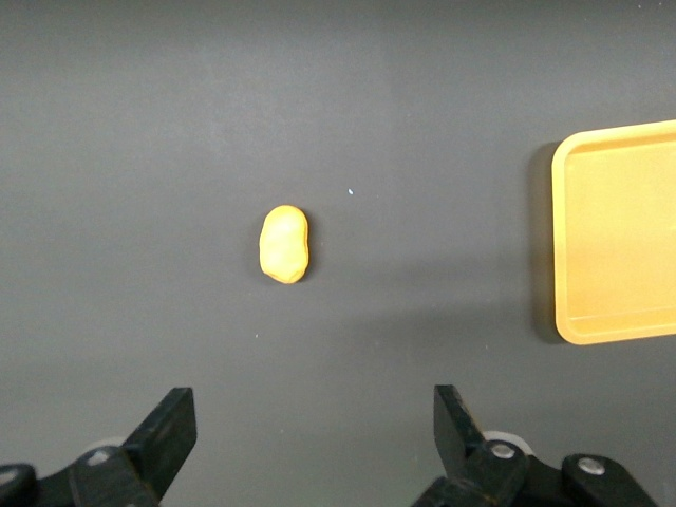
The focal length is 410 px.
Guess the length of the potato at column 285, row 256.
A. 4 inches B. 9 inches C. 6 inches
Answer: A. 4 inches
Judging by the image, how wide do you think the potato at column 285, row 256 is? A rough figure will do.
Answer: 2 inches.
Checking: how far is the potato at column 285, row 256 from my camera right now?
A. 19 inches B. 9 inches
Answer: A. 19 inches
